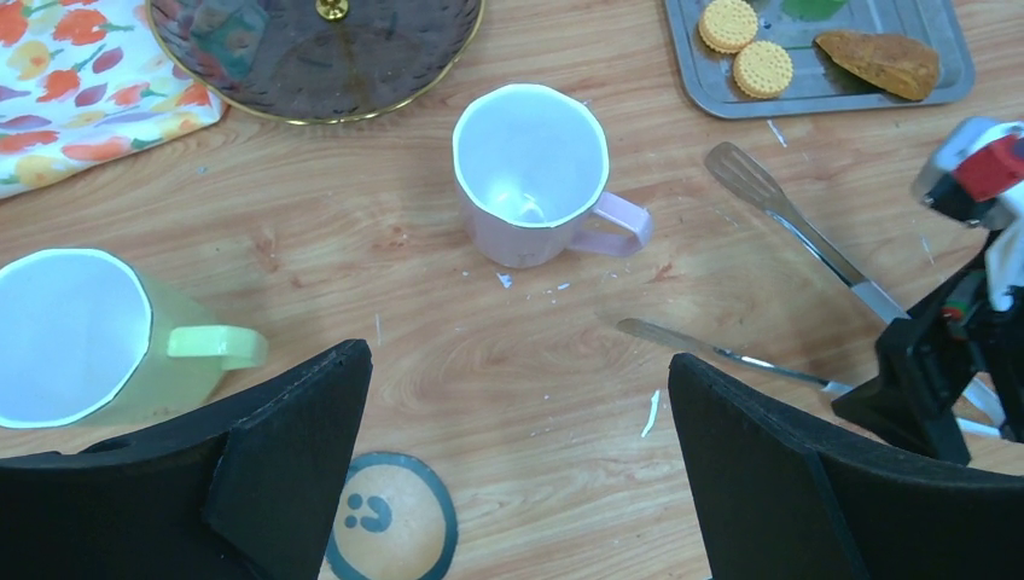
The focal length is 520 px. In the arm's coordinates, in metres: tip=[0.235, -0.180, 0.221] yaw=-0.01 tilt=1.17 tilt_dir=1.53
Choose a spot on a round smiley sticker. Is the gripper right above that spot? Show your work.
Round smiley sticker: at (393, 543)
Spot straight below the gripper: (495, 412)
Offset right in the picture ≈ -0.061 m
Offset up in the picture ≈ -0.082 m
Picture right, in the arm's axes = (cos(yaw), sin(yaw)) = (cos(-0.01), sin(-0.01)) = (1.000, -0.010)
Picture up, in the arm's axes = (-sin(yaw), cos(yaw)) = (0.010, 1.000)
Move = offset right * picture right + offset up * picture up = -0.061 * (1.000, -0.010) + (-0.082) * (0.010, 1.000) = (-0.062, -0.081) m
New position = tip + move = (0.235, -0.180) + (-0.062, -0.081) = (0.173, -0.261) m
Distance to move = sqrt((-0.062)^2 + (-0.081)^2) = 0.102 m
Lined up (within 0.02 m)? 0.102 >= 0.02, so no
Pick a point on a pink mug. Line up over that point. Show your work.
Pink mug: at (528, 139)
Spot straight below the gripper: (495, 412)
Offset right in the picture ≈ 0.012 m
Offset up in the picture ≈ 0.160 m
Picture right, in the arm's axes = (cos(yaw), sin(yaw)) = (cos(-0.01), sin(-0.01)) = (1.000, -0.010)
Picture up, in the arm's axes = (-sin(yaw), cos(yaw)) = (0.010, 1.000)
Move = offset right * picture right + offset up * picture up = 0.012 * (1.000, -0.010) + 0.160 * (0.010, 1.000) = (0.014, 0.160) m
New position = tip + move = (0.235, -0.180) + (0.014, 0.160) = (0.249, -0.020) m
Distance to move = sqrt(0.014^2 + 0.160^2) = 0.161 m
Lined up already (within 0.02 m)? 0.161 >= 0.02, so no
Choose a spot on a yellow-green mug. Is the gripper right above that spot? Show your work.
Yellow-green mug: at (118, 353)
Spot straight below the gripper: (495, 412)
Offset right in the picture ≈ -0.228 m
Offset up in the picture ≈ 0.026 m
Picture right, in the arm's axes = (cos(yaw), sin(yaw)) = (cos(-0.01), sin(-0.01)) = (1.000, -0.010)
Picture up, in the arm's axes = (-sin(yaw), cos(yaw)) = (0.010, 1.000)
Move = offset right * picture right + offset up * picture up = -0.228 * (1.000, -0.010) + 0.026 * (0.010, 1.000) = (-0.228, 0.028) m
New position = tip + move = (0.235, -0.180) + (-0.228, 0.028) = (0.007, -0.152) m
Distance to move = sqrt((-0.228)^2 + 0.028^2) = 0.230 m
Lined up (within 0.02 m)? 0.230 >= 0.02, so no
